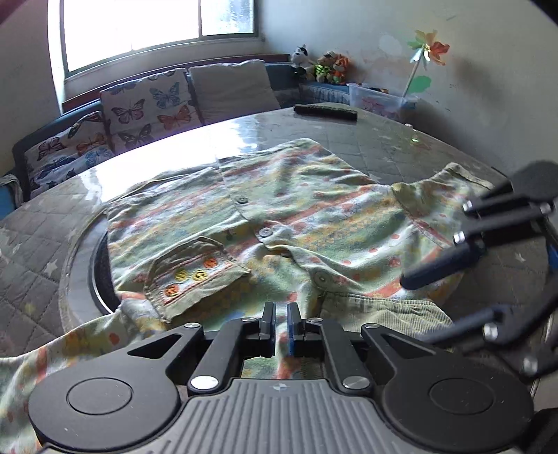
[INFO] Euclidean distance the round table at (401, 147) to point (164, 363): 52.5 centimetres
[INFO] more distant of the dark remote at (326, 112) / the chest pocket at (195, 276): the dark remote
[INFO] the round table at (401, 147) or the shirt at (296, 217) in front: the shirt
[INFO] depth at point (352, 416): 4.5 centimetres
[INFO] proximity winner point (268, 90) vs point (476, 99): point (476, 99)
[INFO] the shirt at (296, 217) to the chest pocket at (195, 276) straight line: 12.2 centimetres
[INFO] point (436, 368) depth value: 6.0 centimetres
[INFO] point (283, 45) camera depth: 204.3 centimetres
